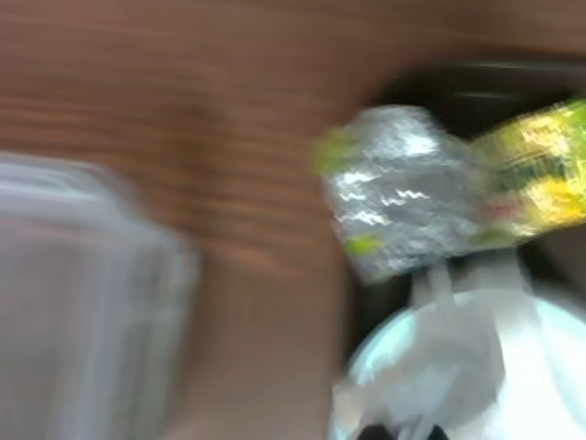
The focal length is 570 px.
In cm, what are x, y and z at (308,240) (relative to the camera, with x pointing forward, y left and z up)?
(28.8, -0.9, -1.1)

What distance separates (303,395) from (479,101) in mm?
172

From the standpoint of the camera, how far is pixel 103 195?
312 mm

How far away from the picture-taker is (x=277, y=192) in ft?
0.970

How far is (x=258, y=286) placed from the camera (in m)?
0.288

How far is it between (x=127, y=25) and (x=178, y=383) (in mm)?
190

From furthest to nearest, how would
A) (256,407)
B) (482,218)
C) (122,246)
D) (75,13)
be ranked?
(75,13), (122,246), (256,407), (482,218)

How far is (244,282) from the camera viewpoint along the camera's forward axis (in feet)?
0.952

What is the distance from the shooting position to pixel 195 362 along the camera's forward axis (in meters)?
0.287

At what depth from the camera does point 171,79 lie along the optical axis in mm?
317

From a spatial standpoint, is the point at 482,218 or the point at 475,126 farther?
the point at 475,126

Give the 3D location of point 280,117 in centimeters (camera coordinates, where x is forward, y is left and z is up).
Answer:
(30.3, 0.5, 5.3)

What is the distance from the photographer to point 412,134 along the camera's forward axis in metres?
0.261

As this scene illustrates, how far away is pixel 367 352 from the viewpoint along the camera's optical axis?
26.9 cm

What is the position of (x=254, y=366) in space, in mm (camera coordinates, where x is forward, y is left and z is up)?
(281, 18, -72)

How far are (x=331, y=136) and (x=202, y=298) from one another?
0.104 metres

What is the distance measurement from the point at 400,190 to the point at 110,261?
0.150m

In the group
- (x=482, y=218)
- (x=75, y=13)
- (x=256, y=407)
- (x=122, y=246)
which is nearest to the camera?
(x=482, y=218)

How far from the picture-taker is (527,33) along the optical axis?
11.29 inches

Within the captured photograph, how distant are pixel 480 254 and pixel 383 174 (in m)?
0.063

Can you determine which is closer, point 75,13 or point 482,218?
point 482,218

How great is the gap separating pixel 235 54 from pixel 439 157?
0.124 metres

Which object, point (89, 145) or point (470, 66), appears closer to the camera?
point (470, 66)
